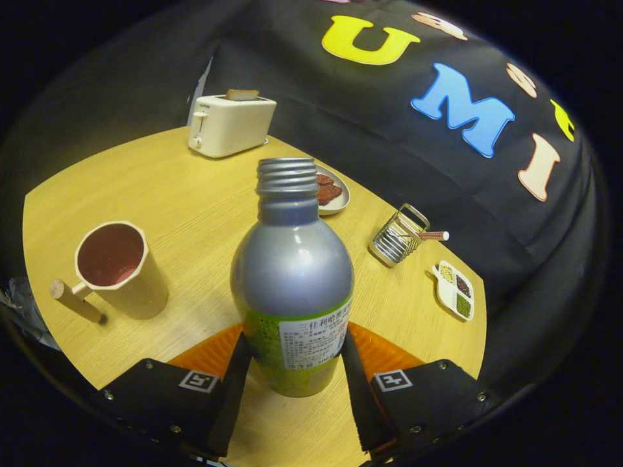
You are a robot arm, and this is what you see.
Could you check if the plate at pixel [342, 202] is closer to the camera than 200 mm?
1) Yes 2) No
2) No
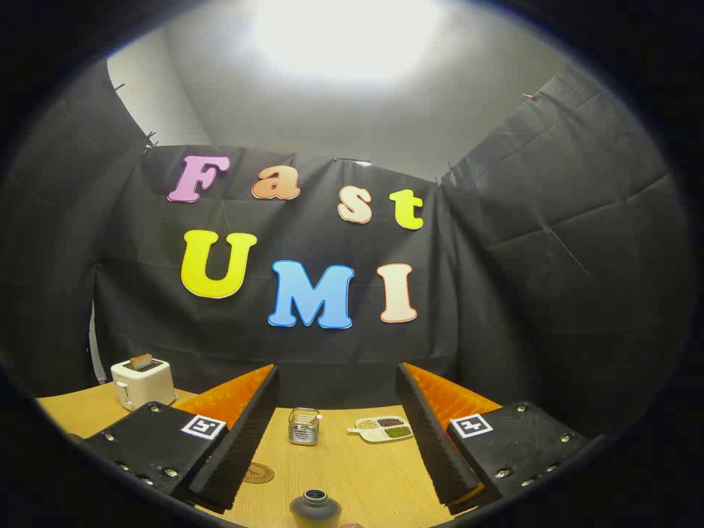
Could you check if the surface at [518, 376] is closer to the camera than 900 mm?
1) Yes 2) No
1) Yes
